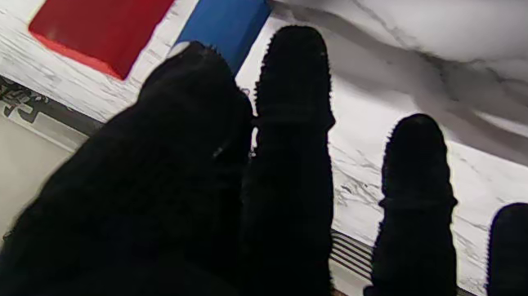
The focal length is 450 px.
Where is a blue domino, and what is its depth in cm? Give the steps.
Pixel: (229, 15)
Opposite edges: (196, 7), (255, 39)
Size in the image = √((255 − 196)² + (39 − 7)²) = 67 px
Actual size ≈ 1.9 cm
Distance = focal length × actual size / size in the image = 450 × 1.9 / 67 = 12.8 cm
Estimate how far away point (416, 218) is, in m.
0.13
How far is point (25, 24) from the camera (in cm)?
30.6
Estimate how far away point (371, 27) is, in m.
0.11
